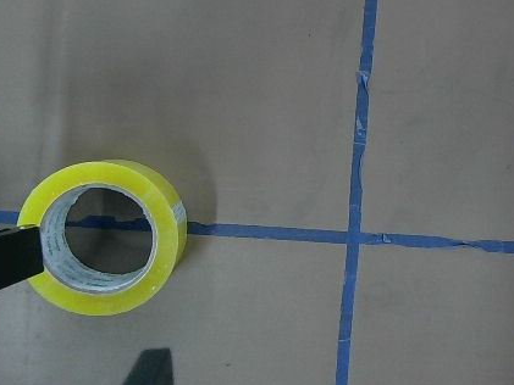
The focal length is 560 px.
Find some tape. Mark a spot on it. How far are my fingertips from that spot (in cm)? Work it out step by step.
Where the fingertips would meet: at (342, 362), depth ≈ 16.0 cm
Tape: at (72, 285), depth ≈ 39.7 cm
Forward = object depth − fingertip depth = 39.7 − 16.0 = 23.7 cm
Right of the fingertips ≈ -17.4 cm
Down from the fingertips ≈ 3.5 cm
Distance = √(forward² + right² + down²) = √(23.7² + (-17.4)² + 3.5²) = 29.6 cm
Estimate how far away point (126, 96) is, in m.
0.441
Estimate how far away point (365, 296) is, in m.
0.457
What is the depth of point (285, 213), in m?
0.452
